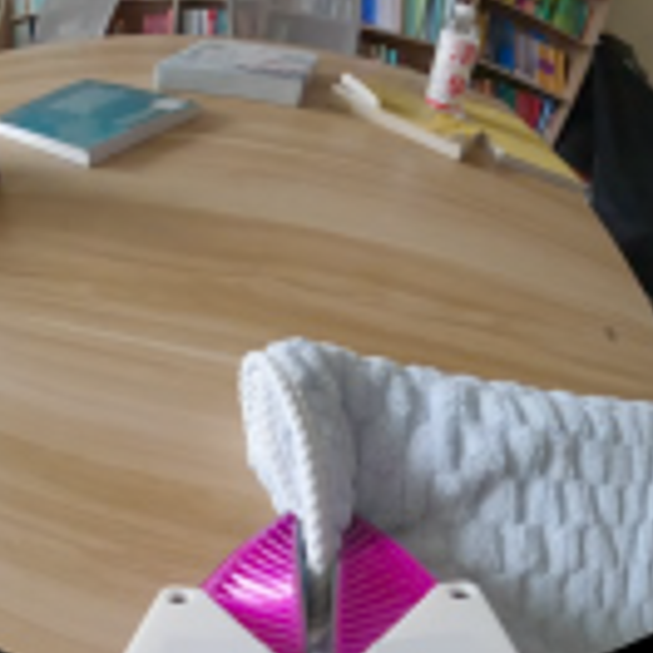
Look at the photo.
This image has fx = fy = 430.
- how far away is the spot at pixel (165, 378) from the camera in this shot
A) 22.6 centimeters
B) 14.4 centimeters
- A
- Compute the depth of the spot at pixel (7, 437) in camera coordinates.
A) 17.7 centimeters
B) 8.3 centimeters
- A
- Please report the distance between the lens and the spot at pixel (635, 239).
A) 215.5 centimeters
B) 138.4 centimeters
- B
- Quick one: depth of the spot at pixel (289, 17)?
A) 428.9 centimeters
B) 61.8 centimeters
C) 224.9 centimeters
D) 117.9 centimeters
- D
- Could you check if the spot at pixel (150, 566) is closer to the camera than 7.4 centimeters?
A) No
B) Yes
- A
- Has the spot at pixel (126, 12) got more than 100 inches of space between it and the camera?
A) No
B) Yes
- A
